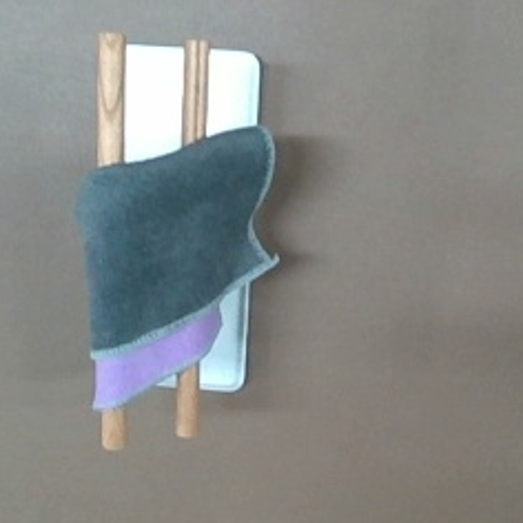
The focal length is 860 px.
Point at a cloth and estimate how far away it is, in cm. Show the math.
Location: (125, 375)
Edge pixels: (95, 389), (219, 333)
Apparent span = √((219 - 95)² + (389 - 333)²) = 136 px
Real span ≈ 8.1 cm
Depth = focal length × real span / apparent span = 860 × 8.1 / 136 = 51.2 cm
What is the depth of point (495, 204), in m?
0.601
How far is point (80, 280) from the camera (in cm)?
62.0
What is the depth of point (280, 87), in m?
0.590
